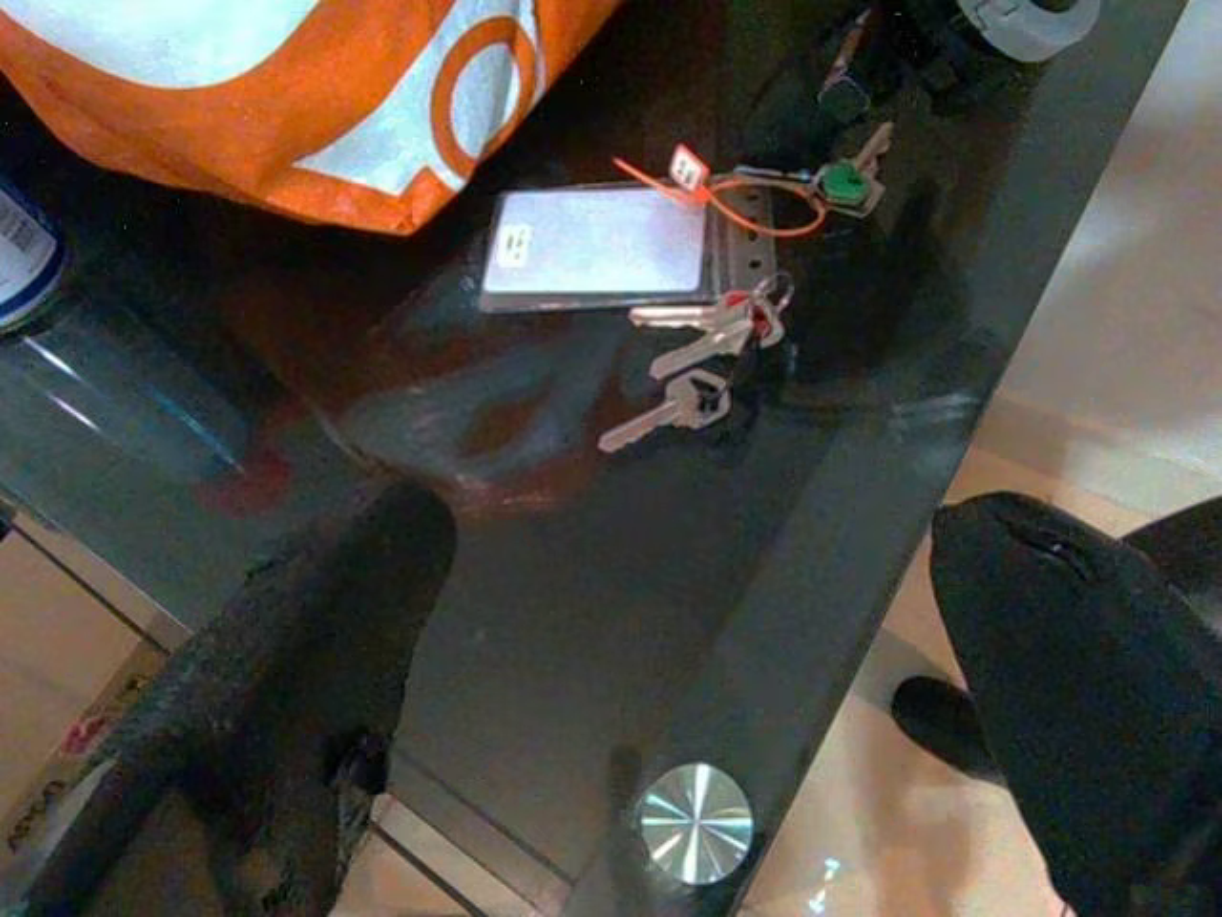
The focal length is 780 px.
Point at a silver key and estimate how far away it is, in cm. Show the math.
Pixel: (697, 396)
Endpoints: (597, 442), (725, 387)
Span in pixels = √((725 − 597)² + (442 − 387)²) = 139 px
True span ≈ 4.5 cm
Depth = focal length × true span ÷ span in pixels = 780 × 4.5 ÷ 139 = 25.3 cm
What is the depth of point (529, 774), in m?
0.215
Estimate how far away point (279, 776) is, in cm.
6.3
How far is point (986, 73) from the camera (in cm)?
22.9
